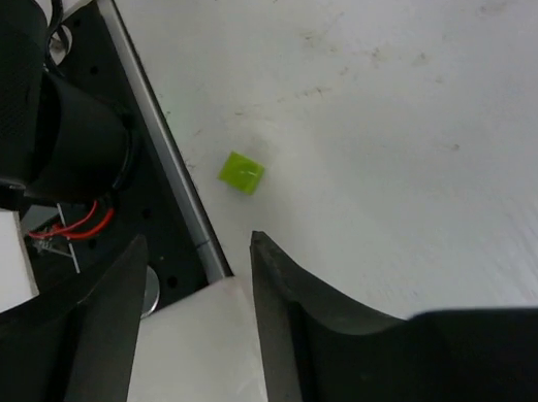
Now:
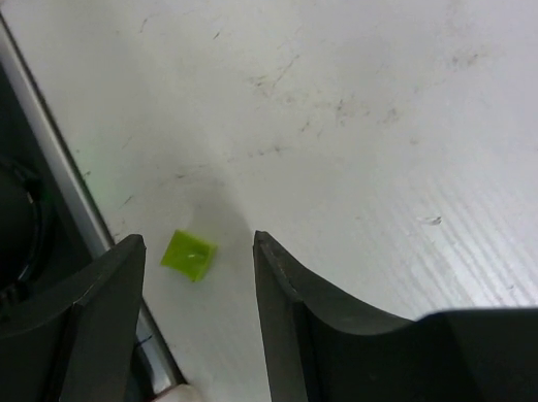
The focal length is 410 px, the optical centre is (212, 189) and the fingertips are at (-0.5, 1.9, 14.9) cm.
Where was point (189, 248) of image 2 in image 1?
[242, 165]
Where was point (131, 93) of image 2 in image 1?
[205, 49]
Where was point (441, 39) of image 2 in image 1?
out of view
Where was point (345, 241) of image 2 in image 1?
[372, 165]
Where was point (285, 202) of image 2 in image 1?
[323, 133]
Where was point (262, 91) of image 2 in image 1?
[310, 43]
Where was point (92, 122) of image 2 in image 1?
[173, 73]
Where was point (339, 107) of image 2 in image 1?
[374, 54]
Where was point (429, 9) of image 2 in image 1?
out of view
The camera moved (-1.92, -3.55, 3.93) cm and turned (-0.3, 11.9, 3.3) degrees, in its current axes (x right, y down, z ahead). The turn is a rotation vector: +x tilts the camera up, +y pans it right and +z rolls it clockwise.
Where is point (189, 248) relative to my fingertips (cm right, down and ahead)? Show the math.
Same point in image 1: (242, 165)
Lens distortion: small
Without the rotation = (242, 165) rotated by (0.3, -11.9, -3.3) degrees = (155, 163)
Shift in y = 163 − 248 = -85 px
Pixels from centre = 163 − 189 = -26 px
Depth = (focal length × move down − pixels from centre × move ahead) / shift = (410 × (-3.55) − (-26) × 3.93) / (-85) = (-1455.5 − (-102.18)) / (-85) = -1353.32 / (-85) = 15.9 cm
Right of the camera = (x − centre x) × depth / focal length = (189 − 212) × 15.9 / 410 = -0.9 cm
Down from the camera = (y − centre y) × depth / focal length = (248 − 189) × 15.9 / 410 = 2.3 cm
From the fingertips = (right, down, depth) − fingertips = (-0.9, 2.3, 15.9) − (-0.5, 1.9, 14.9) = (-0.4, 0.4, 1.0) cm
Would closing now pinch that exact spot? maybe
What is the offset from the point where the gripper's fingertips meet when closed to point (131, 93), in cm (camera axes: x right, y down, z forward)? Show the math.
Same point in image 1: (205, 49)
Lens distortion: small
Without the rotation = (205, 49) rotated by (0.3, -11.9, -3.3) degrees = (110, 46)
Shift in y = 46 − 93 = -47 px
Pixels from centre = 46 − 189 = -143 px
Depth = (focal length × move down − pixels from centre × move ahead) / shift = (410 × (-3.55) − (-143) × 3.93) / (-47) = (-1455.5 − (-561.99)) / (-47) = -893.51 / (-47) = 19.0 cm
Right of the camera = (x − centre x) × depth / focal length = (131 − 212) × 19.0 / 410 = -3.8 cm
Down from the camera = (y − centre y) × depth / focal length = (93 − 189) × 19.0 / 410 = -4.4 cm
From the fingertips = (right, down, depth) − fingertips = (-3.8, -4.4, 19.0) − (-0.5, 1.9, 14.9) = (-3.3, -6.3, 4.1) cm
Would closing now pinch that exact spot? no
